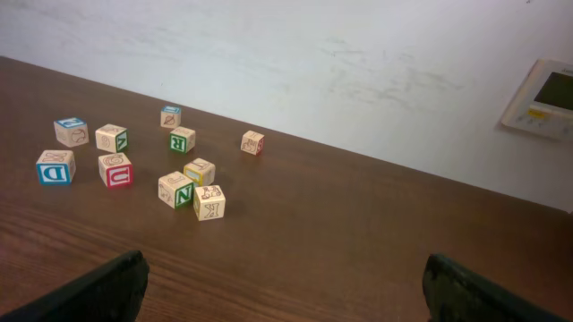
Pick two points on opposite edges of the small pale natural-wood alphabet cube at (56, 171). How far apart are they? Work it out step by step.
Physical size: about 4.1 cm
Opposite edges: (56, 150), (56, 184)
Size in pixels = 184 - 150 = 34 px
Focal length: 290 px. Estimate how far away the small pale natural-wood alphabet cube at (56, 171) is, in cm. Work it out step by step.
Depth = focal length * physical size / size in pixels = 290 * 4.1 / 34 = 35.0 cm
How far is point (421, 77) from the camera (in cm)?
54.7
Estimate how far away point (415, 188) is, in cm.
54.9
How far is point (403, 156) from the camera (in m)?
0.623
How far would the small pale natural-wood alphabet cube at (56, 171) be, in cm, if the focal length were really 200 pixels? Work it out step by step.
Depth = focal length * physical size / size in pixels = 200 * 4.1 / 34 = 24.1 cm
